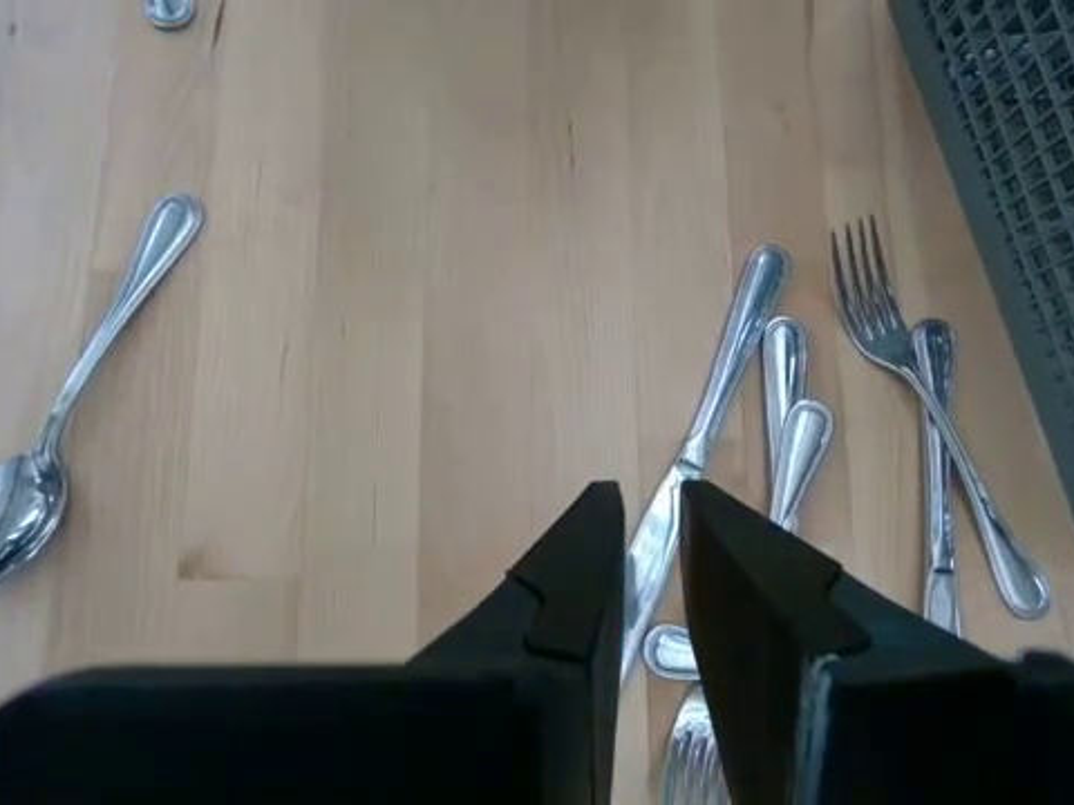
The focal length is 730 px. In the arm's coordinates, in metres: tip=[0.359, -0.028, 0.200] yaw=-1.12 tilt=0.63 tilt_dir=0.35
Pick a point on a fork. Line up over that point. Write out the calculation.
Fork: at (875, 325)
Going straight down, the gripper lands at: (573, 571)
Error right in the image ≈ 0.139 m
Error up in the image ≈ 0.110 m
Image right, in the arm's axes = (cos(yaw), sin(yaw)) = (cos(-1.12), sin(-1.12)) = (0.436, -0.900)
Image up, in the arm's axes = (-sin(yaw), cos(yaw)) = (0.900, 0.436)
Move = error right × image right + error up × image up = 0.139 × (0.436, -0.900) + 0.110 × (0.900, 0.436) = (0.160, -0.077) m
Target = tip + move = (0.359, -0.028) + (0.160, -0.077) = (0.519, -0.105) m
Distance to move = √(0.160² + (-0.077)²) = 0.178 m
Lined up to begin with (within 0.02 m)? 0.178 ≥ 0.02, so no
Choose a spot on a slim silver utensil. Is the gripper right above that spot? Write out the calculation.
Slim silver utensil: at (934, 345)
Going straight down, the gripper lands at: (573, 571)
Error right in the image ≈ 0.167 m
Error up in the image ≈ 0.101 m
Image right, in the arm's axes = (cos(yaw), sin(yaw)) = (cos(-1.12), sin(-1.12)) = (0.436, -0.900)
Image up, in the arm's axes = (-sin(yaw), cos(yaw)) = (0.900, 0.436)
Move = error right × image right + error up × image up = 0.167 × (0.436, -0.900) + 0.101 × (0.900, 0.436) = (0.164, -0.106) m
Target = tip + move = (0.359, -0.028) + (0.164, -0.106) = (0.523, -0.134) m
Distance to move = √(0.164² + (-0.106)²) = 0.195 m
Lined up (within 0.02 m)? 0.195 ≥ 0.02, so no
